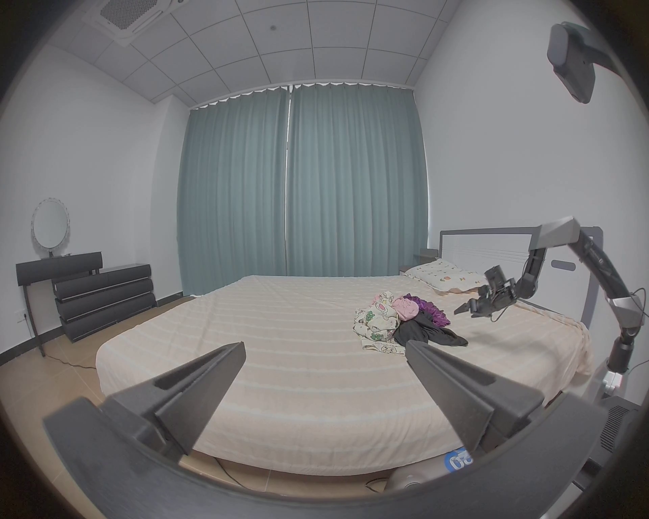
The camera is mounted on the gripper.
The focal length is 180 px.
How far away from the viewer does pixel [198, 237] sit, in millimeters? 2051
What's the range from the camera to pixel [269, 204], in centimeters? 196.4
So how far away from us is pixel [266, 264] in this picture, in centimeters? 205.5
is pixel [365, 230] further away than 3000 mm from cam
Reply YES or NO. NO
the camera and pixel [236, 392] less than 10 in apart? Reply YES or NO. NO
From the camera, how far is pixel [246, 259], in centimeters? 206.5
